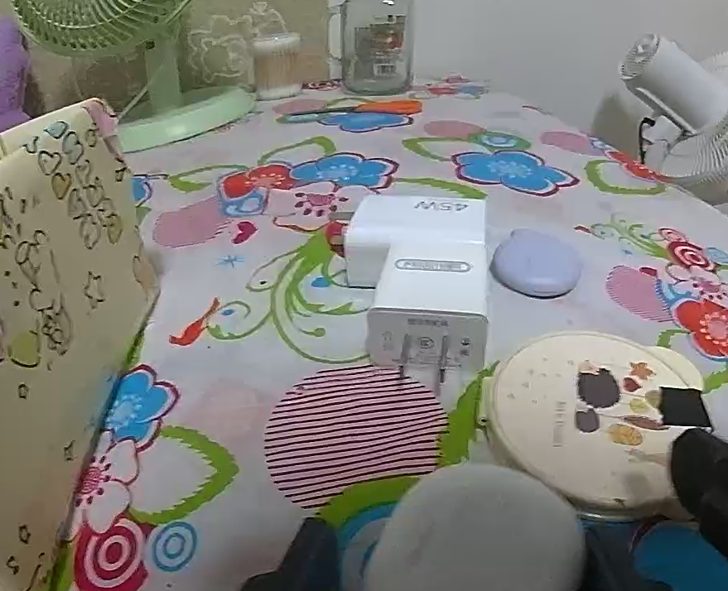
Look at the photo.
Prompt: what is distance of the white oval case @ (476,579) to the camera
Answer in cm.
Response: 8.5 cm

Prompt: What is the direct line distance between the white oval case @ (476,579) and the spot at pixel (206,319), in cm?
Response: 15.7 cm

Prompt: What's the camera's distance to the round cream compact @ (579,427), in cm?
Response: 13.4 cm

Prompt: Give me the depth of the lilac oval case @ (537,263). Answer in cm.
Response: 20.8 cm

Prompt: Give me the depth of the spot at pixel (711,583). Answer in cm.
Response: 9.4 cm

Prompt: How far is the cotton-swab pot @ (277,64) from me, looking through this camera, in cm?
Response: 54.3 cm

